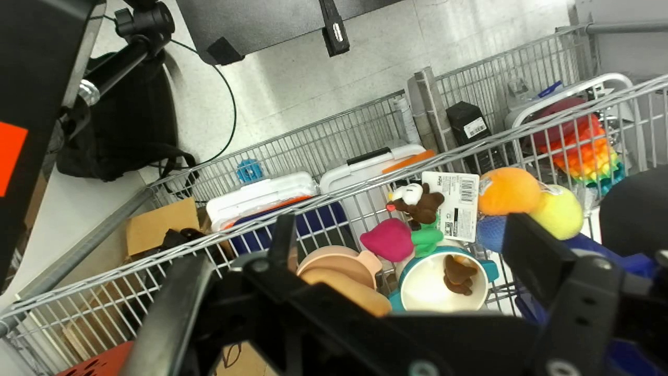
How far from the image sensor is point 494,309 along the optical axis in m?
0.648

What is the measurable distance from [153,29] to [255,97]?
2.871ft

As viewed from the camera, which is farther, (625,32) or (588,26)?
(588,26)

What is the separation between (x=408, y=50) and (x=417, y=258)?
80.4cm

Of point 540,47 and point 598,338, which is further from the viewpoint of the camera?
point 540,47

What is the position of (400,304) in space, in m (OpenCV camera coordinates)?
(0.098, 0.170, 0.556)

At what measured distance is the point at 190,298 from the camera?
9.6 cm

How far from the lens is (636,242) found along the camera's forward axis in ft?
1.632

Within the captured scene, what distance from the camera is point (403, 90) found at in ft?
3.656

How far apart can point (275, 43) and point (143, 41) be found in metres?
0.146

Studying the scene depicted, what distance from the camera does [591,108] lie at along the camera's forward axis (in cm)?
54.1

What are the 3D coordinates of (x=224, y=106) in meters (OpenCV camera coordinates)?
(-0.349, -0.261, 1.226)

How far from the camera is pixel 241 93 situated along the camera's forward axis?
3.979ft

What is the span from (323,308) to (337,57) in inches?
46.09

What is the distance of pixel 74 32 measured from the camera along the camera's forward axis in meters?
0.253

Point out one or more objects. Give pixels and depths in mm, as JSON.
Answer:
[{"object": "brown doll", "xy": [458, 274], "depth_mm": 578}]

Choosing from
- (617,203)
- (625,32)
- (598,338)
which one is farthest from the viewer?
(625,32)

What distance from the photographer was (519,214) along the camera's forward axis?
0.497 feet
